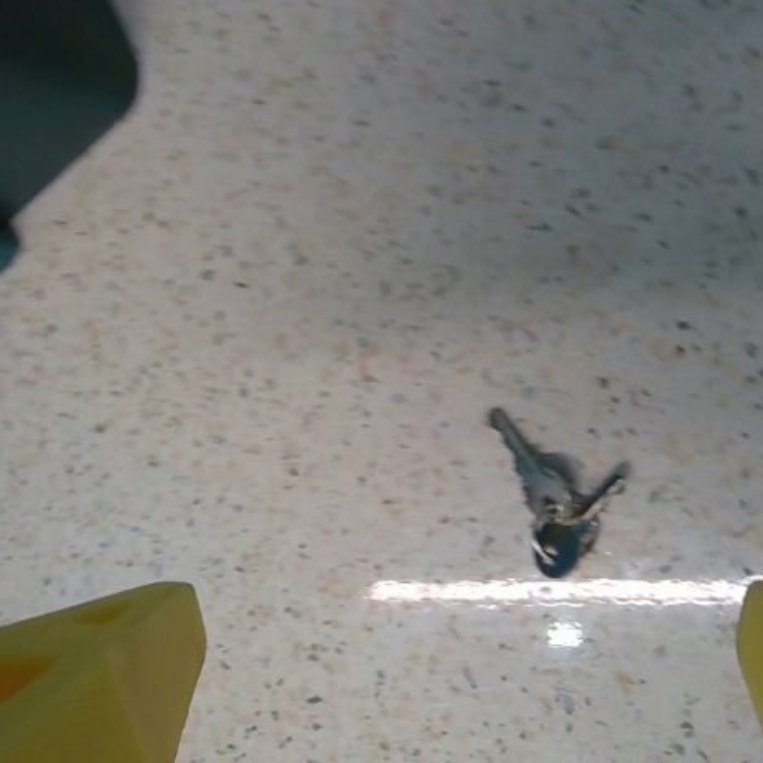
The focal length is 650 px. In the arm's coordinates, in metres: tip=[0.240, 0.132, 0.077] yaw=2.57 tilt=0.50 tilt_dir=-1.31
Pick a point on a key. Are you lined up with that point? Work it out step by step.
Key: at (556, 495)
Spot straight below the gripper: (569, 487)
Offset right in the image ≈ -0.003 m
Offset up in the image ≈ -0.002 m
Image right, in the arm's axes = (cos(yaw), sin(yaw)) = (cos(2.57), sin(2.57)) = (-0.841, 0.541)
Image up, in the arm's axes = (-sin(yaw), cos(yaw)) = (-0.541, -0.841)
Move = offset right × image right + offset up × image up = -0.003 × (-0.841, 0.541) + (-0.002) × (-0.541, -0.841) = (0.004, 0.000) m
New position = tip + move = (0.240, 0.132) + (0.004, 0.000) = (0.244, 0.132) m
Distance to move = √(0.004² + 0.000²) = 0.004 m
Lined up (within 0.02 m)? 0.004 < 0.02, so yes
